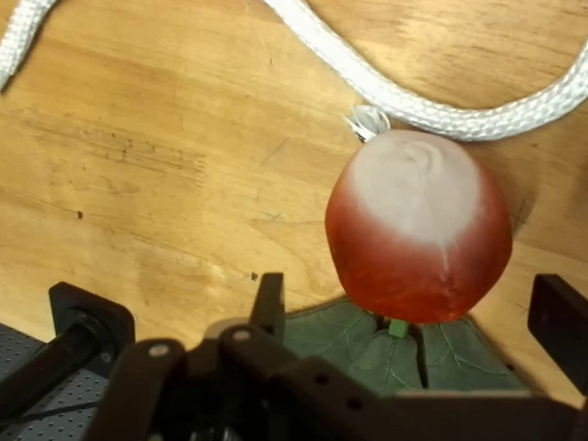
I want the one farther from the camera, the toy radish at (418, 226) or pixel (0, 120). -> Pixel (0, 120)
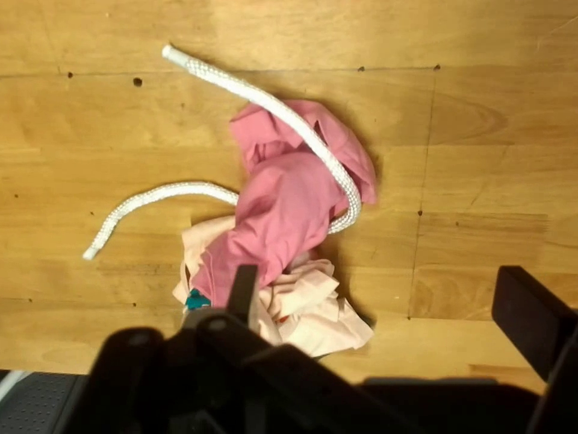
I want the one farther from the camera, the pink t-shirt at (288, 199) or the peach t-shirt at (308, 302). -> The peach t-shirt
